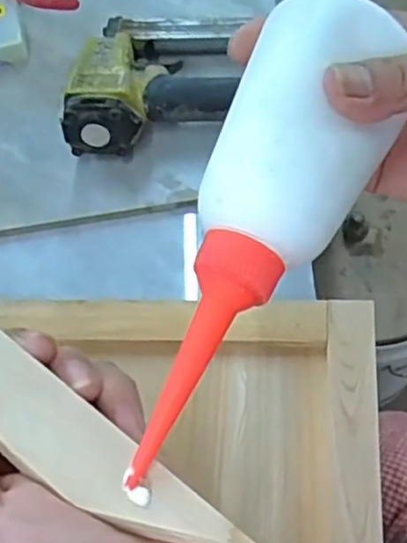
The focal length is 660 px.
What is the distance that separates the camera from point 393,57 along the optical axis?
8.95 inches

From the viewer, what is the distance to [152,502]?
201 millimetres

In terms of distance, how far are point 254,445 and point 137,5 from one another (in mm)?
402

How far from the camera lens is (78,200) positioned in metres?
0.47

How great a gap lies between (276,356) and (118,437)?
19.4 cm

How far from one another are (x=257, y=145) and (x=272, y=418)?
0.659ft

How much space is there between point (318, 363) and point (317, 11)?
21.5cm

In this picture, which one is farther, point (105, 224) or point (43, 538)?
point (105, 224)

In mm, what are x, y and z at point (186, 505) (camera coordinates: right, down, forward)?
(-5, 69, 203)

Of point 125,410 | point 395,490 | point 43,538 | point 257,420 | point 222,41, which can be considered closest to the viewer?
point 43,538

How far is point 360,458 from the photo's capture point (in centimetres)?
35.4

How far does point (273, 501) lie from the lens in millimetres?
355

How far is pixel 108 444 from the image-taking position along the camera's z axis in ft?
0.69

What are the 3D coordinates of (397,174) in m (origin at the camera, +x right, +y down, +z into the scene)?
(0.084, -0.042, 0.282)

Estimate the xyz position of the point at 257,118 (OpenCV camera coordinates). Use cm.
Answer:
(1.8, -5.2, 22.0)

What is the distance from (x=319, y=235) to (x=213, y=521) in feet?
0.31

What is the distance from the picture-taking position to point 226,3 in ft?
1.87

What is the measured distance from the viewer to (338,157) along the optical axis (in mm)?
224

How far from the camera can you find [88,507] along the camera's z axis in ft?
0.65

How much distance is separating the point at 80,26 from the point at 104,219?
0.21 meters

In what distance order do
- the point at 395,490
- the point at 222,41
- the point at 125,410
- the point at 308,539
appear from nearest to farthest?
1. the point at 125,410
2. the point at 308,539
3. the point at 395,490
4. the point at 222,41

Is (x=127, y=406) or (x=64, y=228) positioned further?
(x=64, y=228)

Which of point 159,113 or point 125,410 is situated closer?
point 125,410
